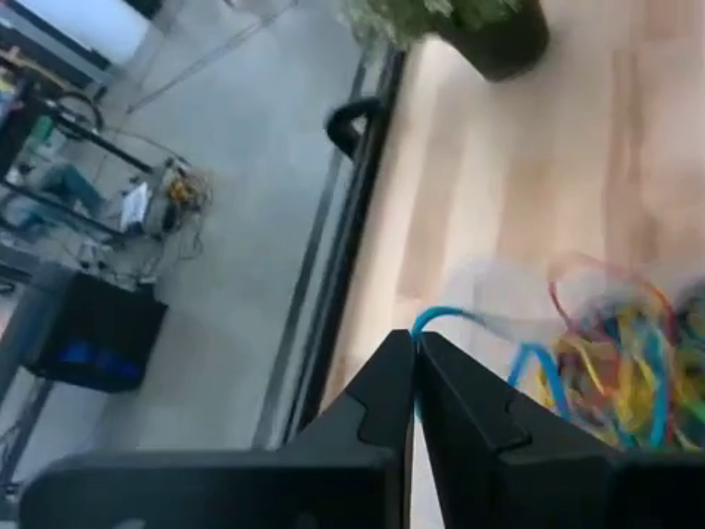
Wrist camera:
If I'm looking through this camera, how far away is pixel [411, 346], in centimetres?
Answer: 9.6 cm.
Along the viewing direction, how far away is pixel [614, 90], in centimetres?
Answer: 33.1 cm.
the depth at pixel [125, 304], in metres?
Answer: 2.391 m.
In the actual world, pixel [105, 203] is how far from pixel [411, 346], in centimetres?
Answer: 392.7 cm.
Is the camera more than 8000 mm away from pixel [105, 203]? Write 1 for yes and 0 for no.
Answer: 0
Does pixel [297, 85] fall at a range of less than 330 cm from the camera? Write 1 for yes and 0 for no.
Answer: 1
